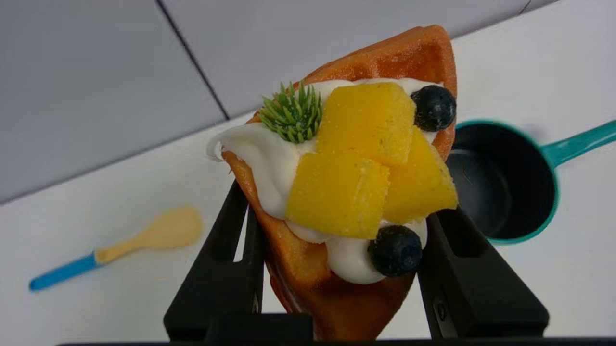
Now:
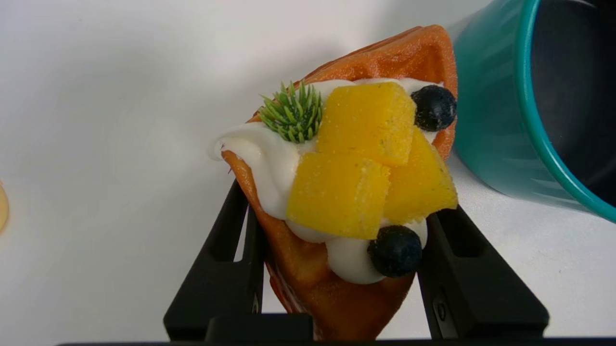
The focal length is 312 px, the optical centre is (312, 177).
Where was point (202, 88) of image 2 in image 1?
hidden
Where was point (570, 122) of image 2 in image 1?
[474, 208]
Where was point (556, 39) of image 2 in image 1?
[463, 169]
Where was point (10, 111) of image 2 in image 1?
[204, 188]
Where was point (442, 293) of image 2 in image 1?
on the gripper
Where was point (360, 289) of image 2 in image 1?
on the gripper
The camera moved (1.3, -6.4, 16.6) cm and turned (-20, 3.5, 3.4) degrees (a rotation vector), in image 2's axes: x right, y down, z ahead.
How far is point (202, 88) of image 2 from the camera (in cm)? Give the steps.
In image 1: hidden, so can't triangulate
Depth by eye ≈ 16.3 cm
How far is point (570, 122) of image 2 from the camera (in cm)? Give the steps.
In image 1: (474, 208)
Lens distortion: small
Corrected for the turn = (474, 208) rotated by (20, -3.5, -3.4) degrees = (453, 89)
Shift in x = 453 − 570 = -117 px
Pixels from centre = 453 − 312 = 141 px
Depth = (focal length × move right − pixels from centre × move ahead) / shift = (312 × 1.3 − 141 × 16.6) / (-117) = (405.6 − 2340.6) / (-117) = -1935 / (-117) = 16.5 cm
